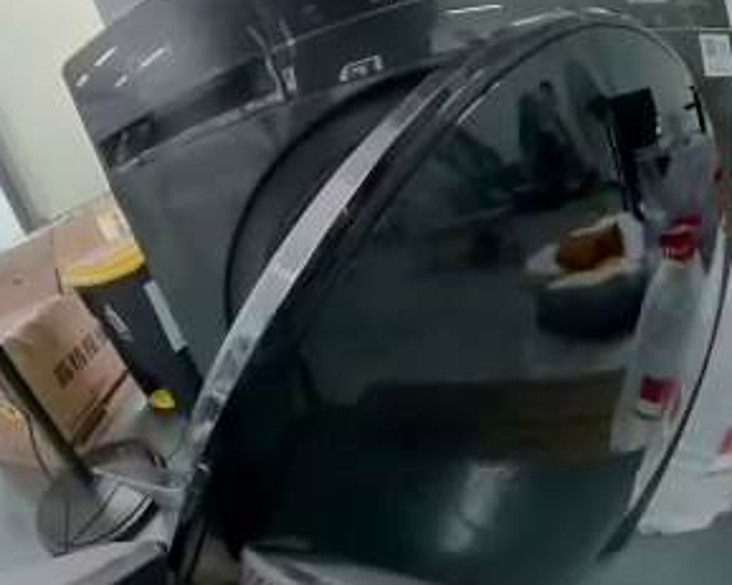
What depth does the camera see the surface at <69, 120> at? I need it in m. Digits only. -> 1.251
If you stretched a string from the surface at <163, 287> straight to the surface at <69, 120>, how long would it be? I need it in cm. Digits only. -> 150.0
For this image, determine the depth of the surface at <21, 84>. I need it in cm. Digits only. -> 115.0
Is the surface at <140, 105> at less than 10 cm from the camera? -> no
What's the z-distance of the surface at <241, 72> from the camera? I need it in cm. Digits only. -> 29.0
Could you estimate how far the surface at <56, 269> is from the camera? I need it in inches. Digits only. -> 40.1
